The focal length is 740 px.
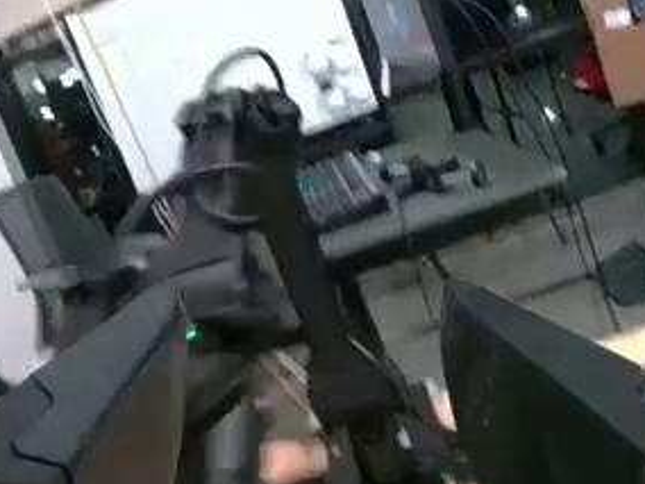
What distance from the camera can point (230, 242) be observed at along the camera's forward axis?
1.433 ft

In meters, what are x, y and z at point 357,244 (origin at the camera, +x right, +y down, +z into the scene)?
(0.050, 0.002, 1.103)

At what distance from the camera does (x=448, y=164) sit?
48.46 inches

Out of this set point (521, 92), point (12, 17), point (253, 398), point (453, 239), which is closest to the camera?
point (253, 398)

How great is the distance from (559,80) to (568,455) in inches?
146.24

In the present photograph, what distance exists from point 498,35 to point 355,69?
85.2 cm

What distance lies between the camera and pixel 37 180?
287.4cm

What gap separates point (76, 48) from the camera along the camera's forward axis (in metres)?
3.051

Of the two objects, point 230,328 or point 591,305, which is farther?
point 591,305

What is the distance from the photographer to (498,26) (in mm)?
3489

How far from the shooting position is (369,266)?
1.103m

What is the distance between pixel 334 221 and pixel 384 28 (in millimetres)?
392

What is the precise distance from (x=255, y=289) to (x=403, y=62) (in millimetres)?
983

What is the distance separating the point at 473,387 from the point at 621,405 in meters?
0.026

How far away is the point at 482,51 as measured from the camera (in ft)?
11.499

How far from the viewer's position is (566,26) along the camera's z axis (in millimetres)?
3432

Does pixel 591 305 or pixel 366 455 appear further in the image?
pixel 591 305

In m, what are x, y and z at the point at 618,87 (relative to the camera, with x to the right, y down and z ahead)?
(0.868, -0.459, 2.220)

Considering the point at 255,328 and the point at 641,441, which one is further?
the point at 255,328

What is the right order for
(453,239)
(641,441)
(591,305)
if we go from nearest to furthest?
(641,441) → (453,239) → (591,305)

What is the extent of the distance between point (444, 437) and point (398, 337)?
7.407 feet

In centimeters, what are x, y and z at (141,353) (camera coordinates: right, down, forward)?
(-1.9, 1.2, 7.8)

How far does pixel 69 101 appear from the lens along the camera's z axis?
11.223ft
